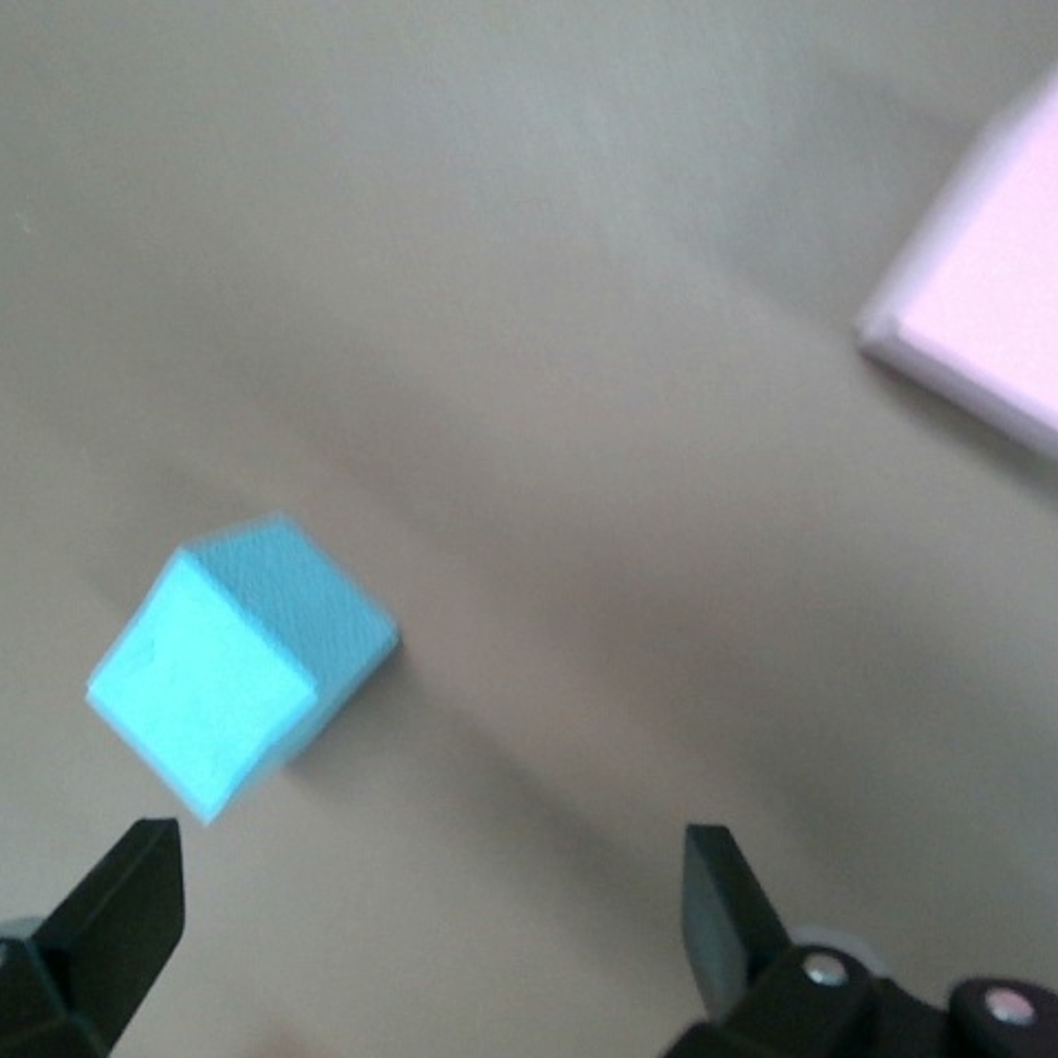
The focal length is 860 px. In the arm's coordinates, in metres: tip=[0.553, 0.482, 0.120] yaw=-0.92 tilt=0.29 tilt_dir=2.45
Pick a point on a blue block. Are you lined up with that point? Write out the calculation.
Blue block: at (250, 644)
Spot straight below the gripper: (568, 642)
Error right in the image ≈ -0.085 m
Error up in the image ≈ 0.011 m
Image right, in the arm's axes = (cos(yaw), sin(yaw)) = (cos(-0.92), sin(-0.92)) = (0.606, -0.796)
Image up, in the arm's axes = (-sin(yaw), cos(yaw)) = (0.796, 0.606)
Move = error right × image right + error up × image up = -0.085 × (0.606, -0.796) + 0.011 × (0.796, 0.606) = (-0.043, 0.074) m
New position = tip + move = (0.553, 0.482) + (-0.043, 0.074) = (0.510, 0.556) m
Length of the move = √((-0.043)² + 0.074²) = 0.086 m
Lined up (within 0.02 m)? 0.086 ≥ 0.02, so no
